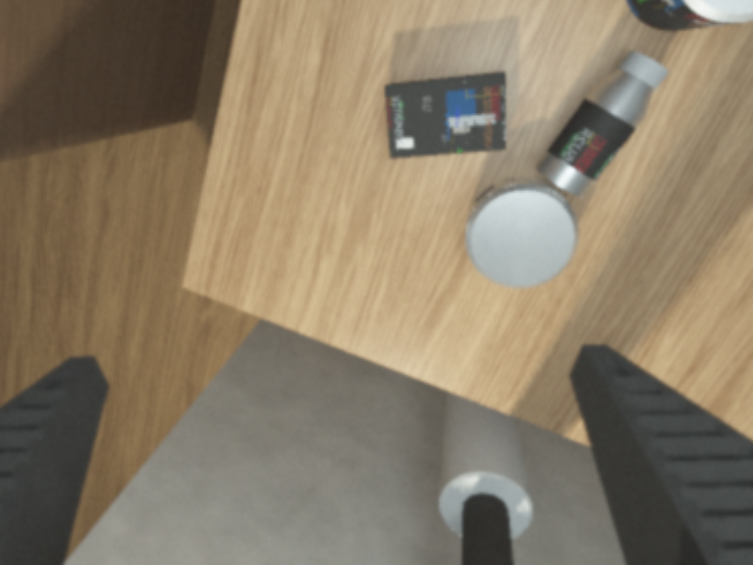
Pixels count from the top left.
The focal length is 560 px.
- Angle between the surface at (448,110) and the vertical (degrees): 90
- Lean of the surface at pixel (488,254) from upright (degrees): 90
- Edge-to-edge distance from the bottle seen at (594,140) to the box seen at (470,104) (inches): 1.0
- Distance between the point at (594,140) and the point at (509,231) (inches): 3.4
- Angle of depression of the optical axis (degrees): 67
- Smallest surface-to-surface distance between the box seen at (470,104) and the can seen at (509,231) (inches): 1.0
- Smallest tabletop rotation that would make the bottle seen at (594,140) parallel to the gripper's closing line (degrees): 60
